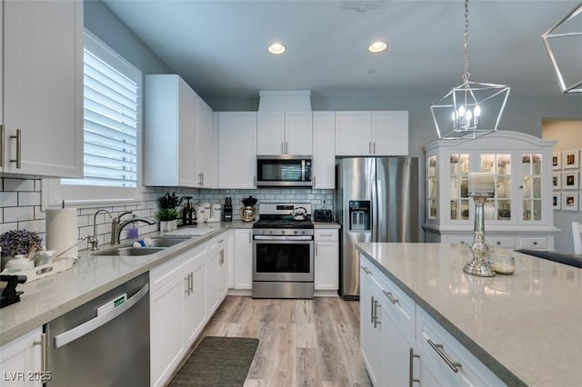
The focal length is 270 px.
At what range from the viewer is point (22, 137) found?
1.09 meters

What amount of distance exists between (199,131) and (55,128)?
77.4 inches

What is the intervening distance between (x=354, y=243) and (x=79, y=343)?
9.15 feet

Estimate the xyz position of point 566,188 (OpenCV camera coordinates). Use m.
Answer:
(4.57, -0.08, 4.50)

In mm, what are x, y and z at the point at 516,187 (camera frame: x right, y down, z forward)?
(2913, -77, 3506)

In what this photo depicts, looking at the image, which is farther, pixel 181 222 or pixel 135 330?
pixel 181 222

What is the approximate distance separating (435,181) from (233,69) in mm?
2933

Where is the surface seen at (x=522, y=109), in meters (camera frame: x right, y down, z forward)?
(3.39, -1.23, 3.97)

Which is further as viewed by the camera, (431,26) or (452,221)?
(452,221)

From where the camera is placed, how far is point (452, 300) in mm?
986

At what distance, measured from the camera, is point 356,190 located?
3.34 m

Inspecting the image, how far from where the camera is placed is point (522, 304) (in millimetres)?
939

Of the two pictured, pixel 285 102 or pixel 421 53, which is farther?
pixel 285 102

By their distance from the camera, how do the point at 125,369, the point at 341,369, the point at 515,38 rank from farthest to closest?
1. the point at 515,38
2. the point at 341,369
3. the point at 125,369

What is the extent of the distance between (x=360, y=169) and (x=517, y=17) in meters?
1.87

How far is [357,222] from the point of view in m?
3.36

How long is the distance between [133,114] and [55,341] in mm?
1974

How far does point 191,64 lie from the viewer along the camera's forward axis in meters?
2.98

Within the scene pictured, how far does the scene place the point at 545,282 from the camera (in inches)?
46.3

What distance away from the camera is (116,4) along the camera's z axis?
79.1 inches

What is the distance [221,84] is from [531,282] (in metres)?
3.56

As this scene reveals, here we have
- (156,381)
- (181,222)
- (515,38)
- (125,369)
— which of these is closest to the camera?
(125,369)

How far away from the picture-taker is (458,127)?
1.54 metres
